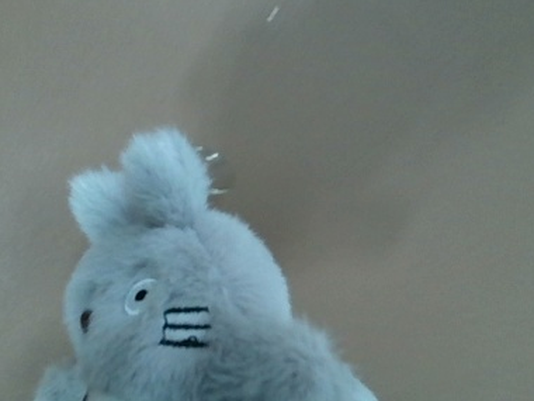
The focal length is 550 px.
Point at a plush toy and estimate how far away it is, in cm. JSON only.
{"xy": [187, 335], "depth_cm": 12.1}
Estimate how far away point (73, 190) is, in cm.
16.2
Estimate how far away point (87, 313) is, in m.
0.137
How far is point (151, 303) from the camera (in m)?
0.129
